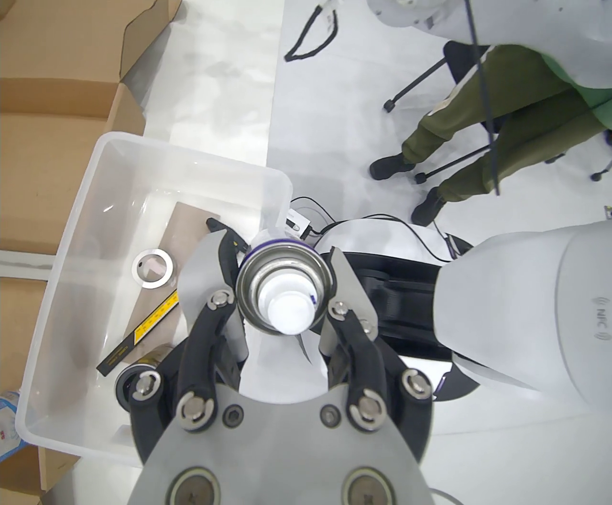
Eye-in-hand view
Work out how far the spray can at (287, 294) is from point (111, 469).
approx. 36.5 centimetres
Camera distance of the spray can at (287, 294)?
approx. 9.0 centimetres
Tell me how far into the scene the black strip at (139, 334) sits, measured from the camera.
approx. 27.0 centimetres
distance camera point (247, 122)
approx. 34.9 centimetres
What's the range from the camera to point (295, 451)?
approx. 5.3 centimetres
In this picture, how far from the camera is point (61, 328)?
approx. 20.0 centimetres
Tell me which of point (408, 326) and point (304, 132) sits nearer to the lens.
point (408, 326)
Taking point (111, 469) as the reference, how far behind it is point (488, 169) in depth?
approx. 57.7 centimetres
